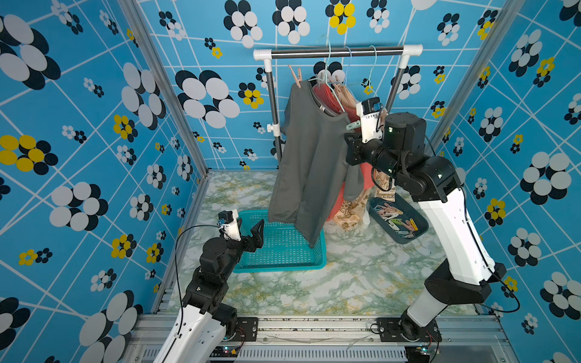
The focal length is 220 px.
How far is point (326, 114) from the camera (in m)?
0.652
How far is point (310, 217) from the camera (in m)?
0.899
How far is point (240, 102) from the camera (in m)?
0.968
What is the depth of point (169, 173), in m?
0.976
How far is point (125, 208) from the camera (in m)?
0.714
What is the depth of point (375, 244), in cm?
95.6
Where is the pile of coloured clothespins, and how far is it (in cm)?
(388, 214), 102.9 cm
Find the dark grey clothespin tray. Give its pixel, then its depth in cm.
(391, 216), 102.1 cm
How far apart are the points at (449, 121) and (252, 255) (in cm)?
103.5
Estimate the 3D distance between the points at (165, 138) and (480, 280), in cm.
109.2
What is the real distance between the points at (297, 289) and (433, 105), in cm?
96.2
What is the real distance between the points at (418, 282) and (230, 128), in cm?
104.7
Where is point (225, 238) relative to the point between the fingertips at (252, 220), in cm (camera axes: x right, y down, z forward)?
-6.6, 4.4, -7.1
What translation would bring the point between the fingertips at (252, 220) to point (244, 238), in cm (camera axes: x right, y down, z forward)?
-0.5, 4.0, -10.1
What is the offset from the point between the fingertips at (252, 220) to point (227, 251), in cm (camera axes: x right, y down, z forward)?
-2.2, 4.9, -19.7
